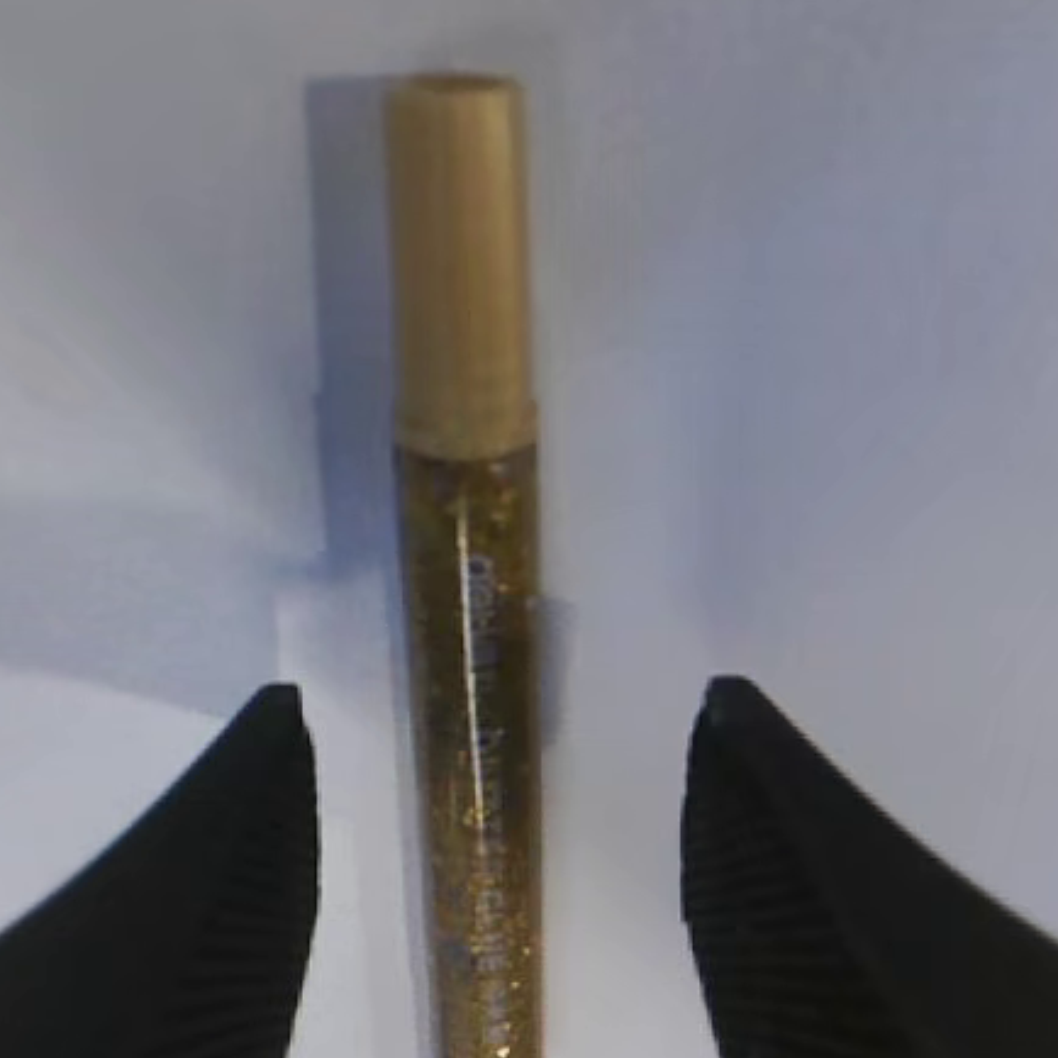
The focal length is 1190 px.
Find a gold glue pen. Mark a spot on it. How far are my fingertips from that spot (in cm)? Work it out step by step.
Where the fingertips would meet: at (496, 717), depth: about 12.1 cm
Gold glue pen: at (449, 123), depth: about 10.1 cm
Ahead = object depth - fingertip depth = 10.1 - 12.1 = -2.0 cm
Right of the fingertips: about -0.4 cm
Down from the fingertips: about -5.4 cm
Total distance = sqrt(ahead^2 + right^2 + down^2) = sqrt((-2.0)^2 + (-0.4)^2 + (-5.4)^2) = 5.8 cm
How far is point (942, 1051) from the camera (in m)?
0.062
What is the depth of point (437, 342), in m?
0.107
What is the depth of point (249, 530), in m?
0.124
